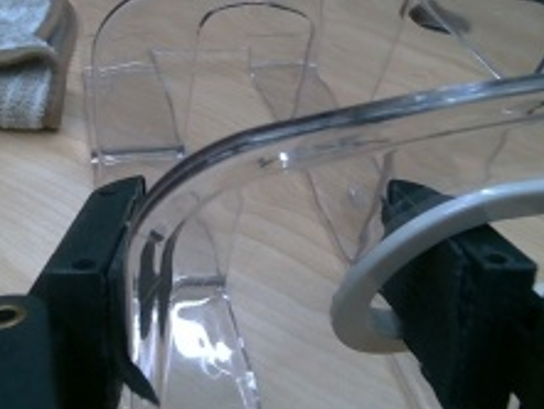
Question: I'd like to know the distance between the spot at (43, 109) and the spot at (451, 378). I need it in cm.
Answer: 23.3 centimeters

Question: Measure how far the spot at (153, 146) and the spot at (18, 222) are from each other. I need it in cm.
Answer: 7.6 centimeters

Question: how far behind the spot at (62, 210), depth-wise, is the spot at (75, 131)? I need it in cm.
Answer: 3.6 centimeters

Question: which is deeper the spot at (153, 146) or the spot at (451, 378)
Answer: The spot at (153, 146)

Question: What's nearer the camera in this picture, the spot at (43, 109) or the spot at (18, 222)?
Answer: The spot at (18, 222)

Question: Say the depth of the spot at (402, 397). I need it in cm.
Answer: 19.9 centimeters

